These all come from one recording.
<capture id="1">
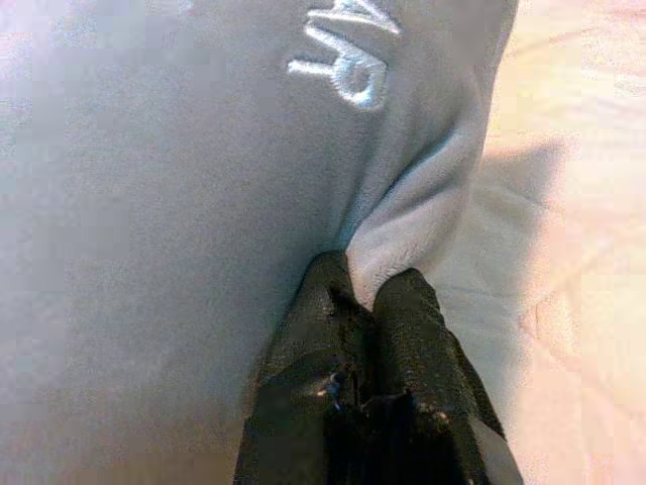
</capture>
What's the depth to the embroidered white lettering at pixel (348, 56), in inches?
3.8 inches
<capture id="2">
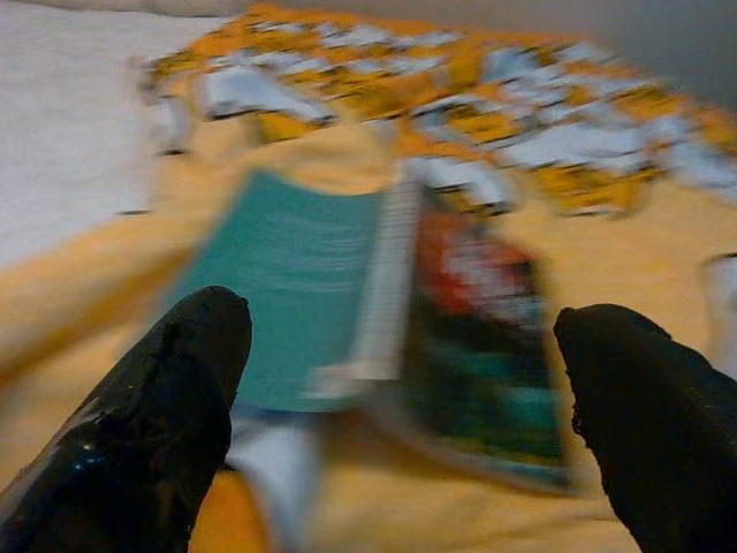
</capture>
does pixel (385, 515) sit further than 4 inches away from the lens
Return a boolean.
true
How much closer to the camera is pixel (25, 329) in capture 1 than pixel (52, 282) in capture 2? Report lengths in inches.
7.3 inches
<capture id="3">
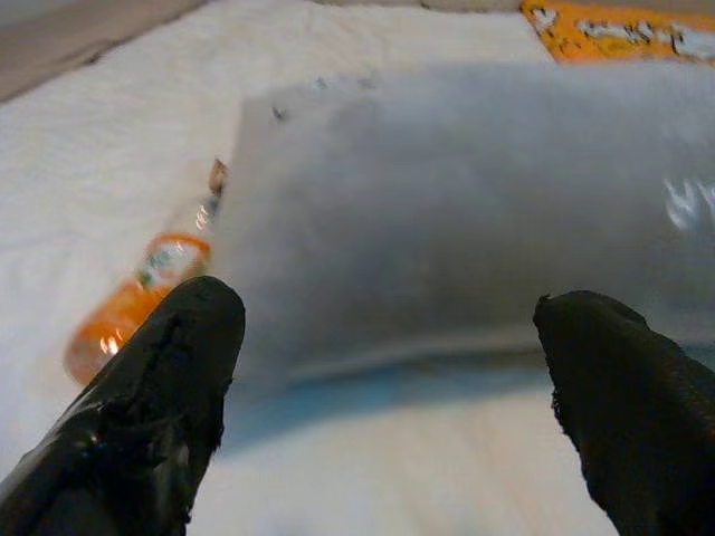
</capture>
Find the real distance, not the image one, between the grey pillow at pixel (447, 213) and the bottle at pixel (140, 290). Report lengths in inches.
6.7 inches
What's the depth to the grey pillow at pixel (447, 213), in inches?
7.4 inches
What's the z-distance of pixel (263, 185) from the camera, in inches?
8.8 inches
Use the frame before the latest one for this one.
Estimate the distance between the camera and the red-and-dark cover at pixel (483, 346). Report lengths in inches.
10.4 inches
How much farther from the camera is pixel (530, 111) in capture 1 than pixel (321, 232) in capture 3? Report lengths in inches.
7.0 inches
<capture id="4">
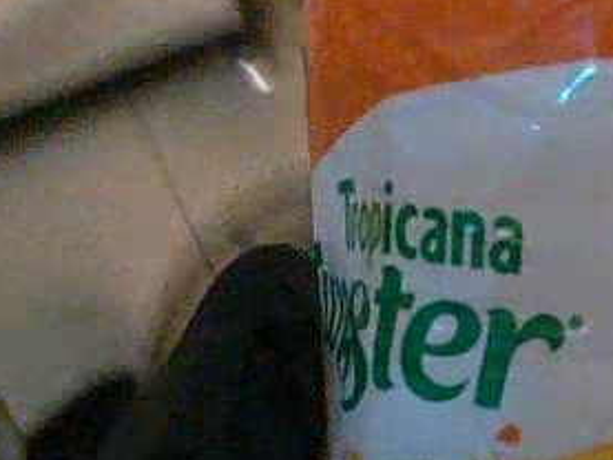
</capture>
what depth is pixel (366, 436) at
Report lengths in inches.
2.7 inches
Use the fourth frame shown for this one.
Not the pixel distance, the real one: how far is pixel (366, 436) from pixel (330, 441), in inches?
0.2 inches
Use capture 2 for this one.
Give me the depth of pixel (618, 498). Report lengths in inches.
3.1 inches
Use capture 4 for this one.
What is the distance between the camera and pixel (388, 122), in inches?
2.7 inches
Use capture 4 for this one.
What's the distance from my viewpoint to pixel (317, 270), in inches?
3.3 inches
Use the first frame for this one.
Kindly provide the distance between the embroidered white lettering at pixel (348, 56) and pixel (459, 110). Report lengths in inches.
1.2 inches
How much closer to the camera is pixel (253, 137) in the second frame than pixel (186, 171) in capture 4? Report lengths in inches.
14.3 inches
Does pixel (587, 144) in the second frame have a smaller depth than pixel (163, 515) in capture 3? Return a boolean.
false
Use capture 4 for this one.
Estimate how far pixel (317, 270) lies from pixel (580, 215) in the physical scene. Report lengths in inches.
1.2 inches
